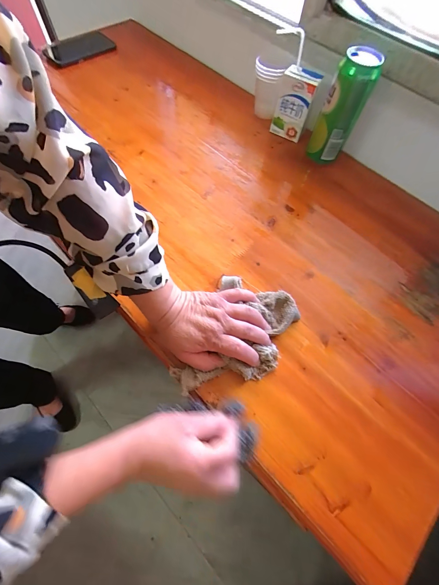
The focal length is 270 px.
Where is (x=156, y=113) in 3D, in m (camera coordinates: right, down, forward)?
(-0.137, -0.391, 0.585)

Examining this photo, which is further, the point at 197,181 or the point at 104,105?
the point at 104,105

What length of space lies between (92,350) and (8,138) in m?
1.030

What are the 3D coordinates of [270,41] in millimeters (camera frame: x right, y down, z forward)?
(105, -511, 547)

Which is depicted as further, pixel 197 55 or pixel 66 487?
pixel 197 55

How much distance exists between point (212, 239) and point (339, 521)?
15.64 inches

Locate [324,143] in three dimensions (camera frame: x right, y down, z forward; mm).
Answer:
(193, -274, 494)

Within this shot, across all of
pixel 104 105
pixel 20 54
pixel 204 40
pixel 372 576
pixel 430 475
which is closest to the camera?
pixel 20 54

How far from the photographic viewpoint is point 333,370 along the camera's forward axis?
36.3cm

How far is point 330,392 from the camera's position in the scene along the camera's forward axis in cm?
35.2

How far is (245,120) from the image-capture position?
0.613 m

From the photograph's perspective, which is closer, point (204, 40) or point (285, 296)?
point (285, 296)

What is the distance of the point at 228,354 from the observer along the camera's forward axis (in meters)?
0.328

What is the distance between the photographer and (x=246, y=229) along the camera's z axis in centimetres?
46.0

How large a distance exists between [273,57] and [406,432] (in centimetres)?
73.2

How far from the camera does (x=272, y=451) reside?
31.6cm

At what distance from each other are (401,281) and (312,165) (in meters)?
0.273

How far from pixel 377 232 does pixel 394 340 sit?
7.79 inches

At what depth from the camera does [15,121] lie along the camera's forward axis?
0.171 m

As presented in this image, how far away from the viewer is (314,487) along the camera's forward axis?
30.3cm

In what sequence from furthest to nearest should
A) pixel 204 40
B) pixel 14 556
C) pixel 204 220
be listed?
pixel 204 40
pixel 204 220
pixel 14 556

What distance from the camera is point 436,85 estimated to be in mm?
413

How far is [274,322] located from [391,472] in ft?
0.710
